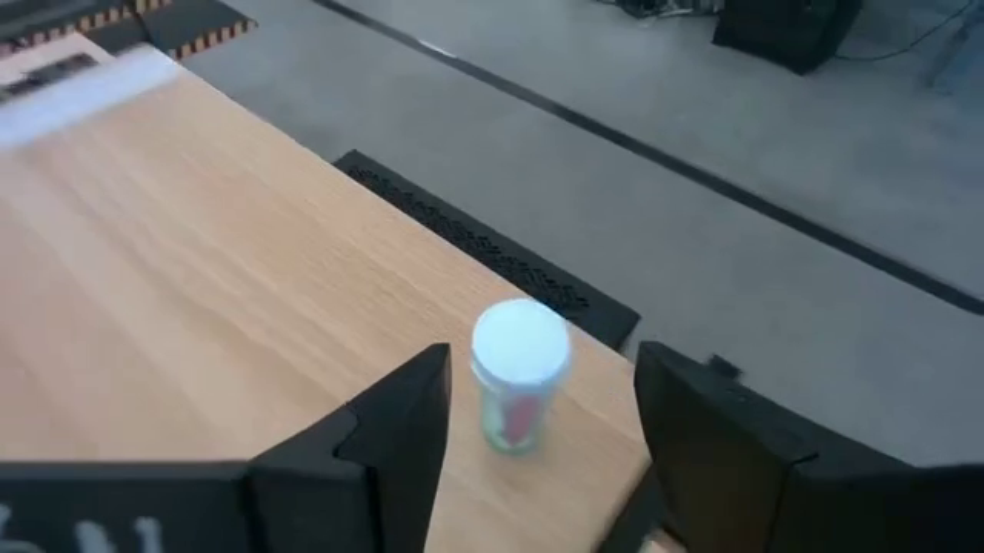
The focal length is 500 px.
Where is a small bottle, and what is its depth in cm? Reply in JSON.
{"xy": [517, 374], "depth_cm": 13.1}
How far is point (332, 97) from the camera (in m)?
1.991
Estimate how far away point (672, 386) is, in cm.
8.7
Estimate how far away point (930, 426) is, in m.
1.194
